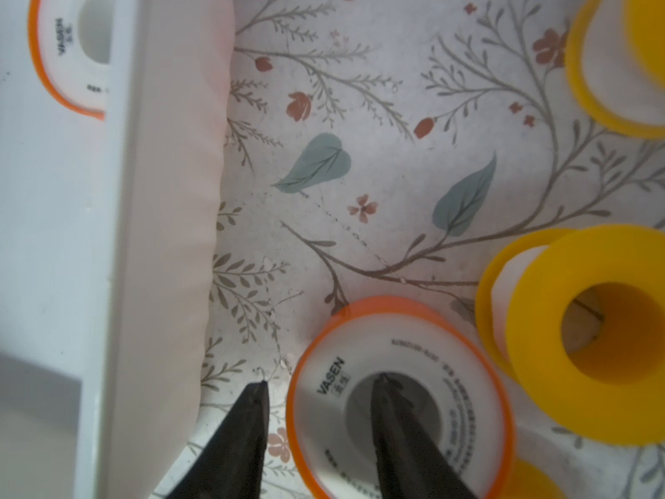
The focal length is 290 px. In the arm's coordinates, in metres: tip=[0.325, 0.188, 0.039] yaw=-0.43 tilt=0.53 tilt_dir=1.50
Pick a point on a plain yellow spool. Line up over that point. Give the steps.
Plain yellow spool: at (642, 385)
Going straight down, the gripper lands at: (319, 401)
Offset right in the image ~ 0.092 m
Offset up in the image ~ 0.013 m
Image right, in the arm's axes = (cos(yaw), sin(yaw)) = (cos(-0.43), sin(-0.43)) = (0.909, -0.417)
Image up, in the arm's axes = (-sin(yaw), cos(yaw)) = (0.417, 0.909)
Move = offset right * image right + offset up * image up = 0.092 * (0.909, -0.417) + 0.013 * (0.417, 0.909) = (0.089, -0.027) m
Goal = tip + move = (0.325, 0.188) + (0.089, -0.027) = (0.414, 0.161) m
Distance to move = sqrt(0.089**2 + (-0.027)**2) = 0.093 m
Lined up before the move (within 0.02 m)? 0.093 >= 0.02, so no
